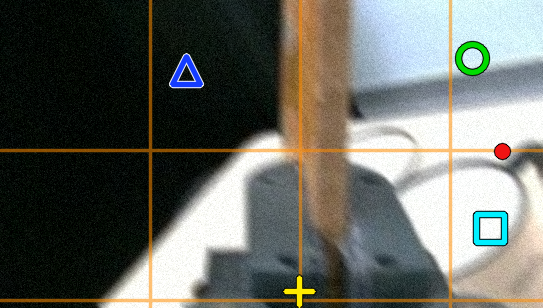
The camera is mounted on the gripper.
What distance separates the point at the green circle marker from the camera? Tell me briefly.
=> Looks like 1.77 metres.
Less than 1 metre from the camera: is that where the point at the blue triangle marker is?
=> no
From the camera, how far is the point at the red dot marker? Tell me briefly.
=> I'd estimate 0.50 metres.
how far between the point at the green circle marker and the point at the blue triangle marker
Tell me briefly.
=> Approximately 0.78 metres.
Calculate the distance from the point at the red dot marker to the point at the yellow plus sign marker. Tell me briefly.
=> About 0.45 metres.
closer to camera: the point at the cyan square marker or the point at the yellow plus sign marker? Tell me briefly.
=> The closer one is the point at the yellow plus sign marker.
